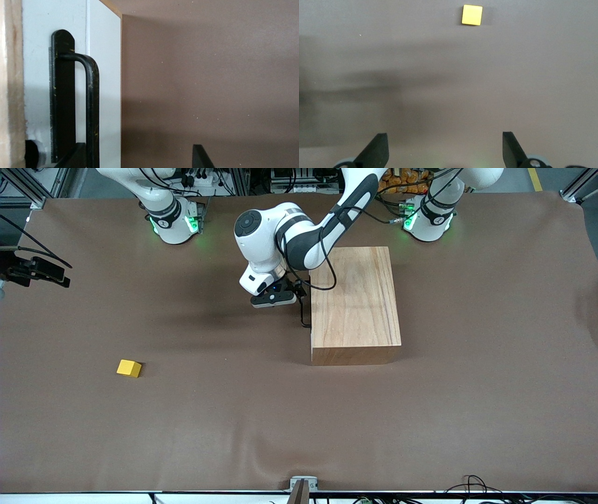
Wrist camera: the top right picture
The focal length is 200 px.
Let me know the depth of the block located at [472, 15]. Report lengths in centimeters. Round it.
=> I'd estimate 52 cm.
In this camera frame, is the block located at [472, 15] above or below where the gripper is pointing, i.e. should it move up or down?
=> I'd say up.
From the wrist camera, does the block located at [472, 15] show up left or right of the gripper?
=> I'd say right.
